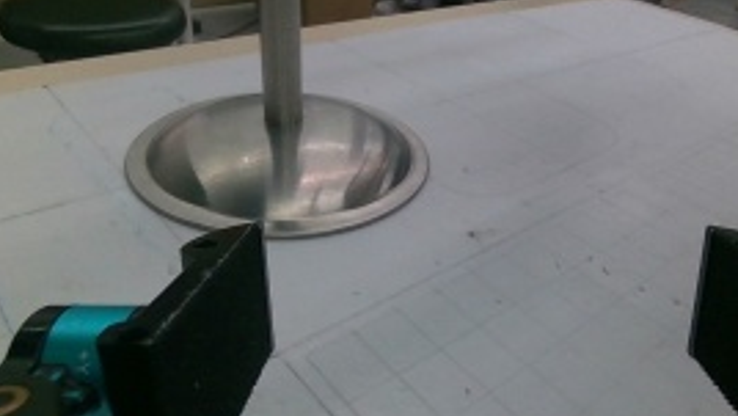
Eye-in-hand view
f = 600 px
**Range to pixel 218,307, in cm?**
~8.3 cm.

**What's the camera depth reading for pixel 12,376, in cm?**
~6.8 cm.

**Which one is closer to the lens, pixel 227,114 or pixel 150,279, in this image?**
Pixel 150,279.

**What distance separates pixel 607,276 from the camera, in cm?**
~24.7 cm.

